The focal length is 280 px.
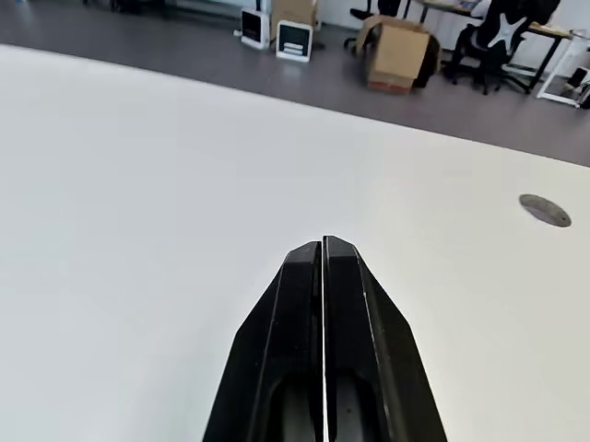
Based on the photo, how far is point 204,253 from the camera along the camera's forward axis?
0.23m

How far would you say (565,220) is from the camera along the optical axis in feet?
1.10

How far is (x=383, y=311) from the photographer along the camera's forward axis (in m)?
0.06

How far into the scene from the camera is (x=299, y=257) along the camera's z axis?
80mm

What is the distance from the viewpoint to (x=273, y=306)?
65mm

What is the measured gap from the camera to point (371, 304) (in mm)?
65

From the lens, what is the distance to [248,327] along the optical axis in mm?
62

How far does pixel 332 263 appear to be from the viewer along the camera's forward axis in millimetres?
74

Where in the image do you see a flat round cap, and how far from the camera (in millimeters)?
(545, 209), 343 millimeters
